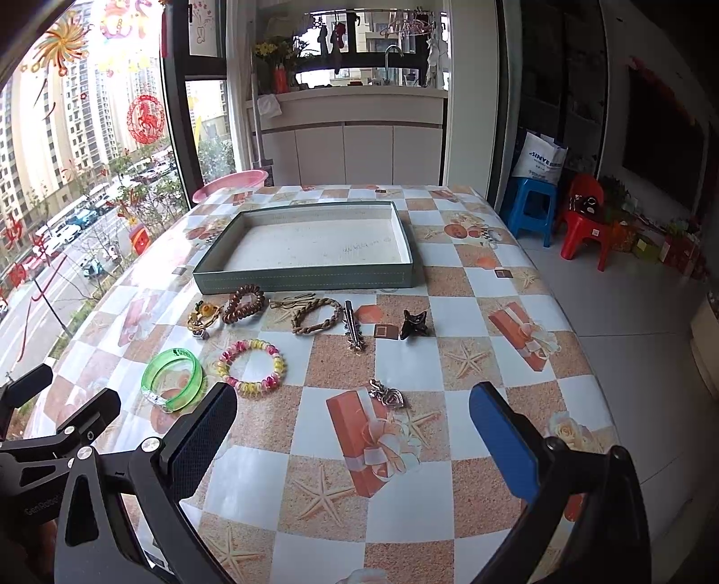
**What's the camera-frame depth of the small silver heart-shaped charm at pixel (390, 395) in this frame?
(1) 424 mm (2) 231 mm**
(2)

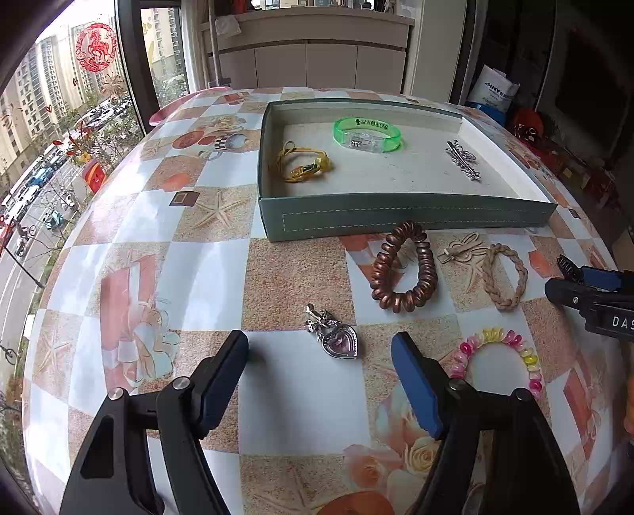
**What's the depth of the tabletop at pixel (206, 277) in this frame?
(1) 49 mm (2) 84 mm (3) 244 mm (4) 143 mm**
(4)

